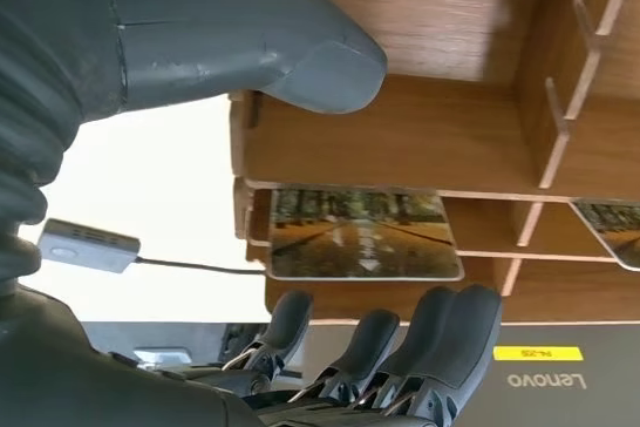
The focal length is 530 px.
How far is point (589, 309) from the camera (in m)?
0.221
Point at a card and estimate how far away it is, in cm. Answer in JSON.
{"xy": [347, 234], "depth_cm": 15.7}
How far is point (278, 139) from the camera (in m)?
0.175
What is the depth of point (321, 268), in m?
0.145
